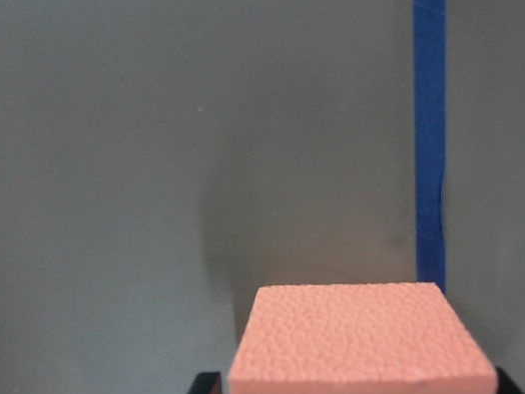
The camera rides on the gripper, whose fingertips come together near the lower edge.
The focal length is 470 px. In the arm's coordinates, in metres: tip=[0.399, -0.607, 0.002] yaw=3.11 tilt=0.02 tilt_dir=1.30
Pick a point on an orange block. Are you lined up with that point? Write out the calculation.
Orange block: at (363, 371)
Going straight down, the gripper lands at: (346, 375)
Offset right in the picture ≈ 0.001 m
Offset up in the picture ≈ 0.029 m
Picture right, in the arm's axes = (cos(yaw), sin(yaw)) = (cos(3.11), sin(3.11)) = (-1.000, 0.032)
Picture up, in the arm's axes = (-sin(yaw), cos(yaw)) = (-0.032, -1.000)
Move = offset right × picture right + offset up × picture up = 0.001 × (-1.000, 0.032) + 0.029 × (-0.032, -1.000) = (-0.002, -0.029) m
New position = tip + move = (0.399, -0.607) + (-0.002, -0.029) = (0.397, -0.636) m
Distance to move = √((-0.002)² + (-0.029)²) = 0.029 m
Lined up (within 0.02 m)? 0.029 ≥ 0.02, so no
